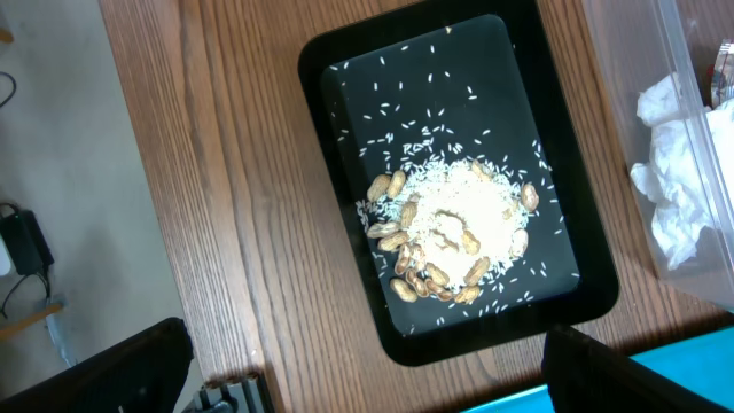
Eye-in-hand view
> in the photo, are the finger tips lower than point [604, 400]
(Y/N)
N
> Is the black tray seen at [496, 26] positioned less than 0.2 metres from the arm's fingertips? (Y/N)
N
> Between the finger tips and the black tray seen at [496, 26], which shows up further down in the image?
the finger tips
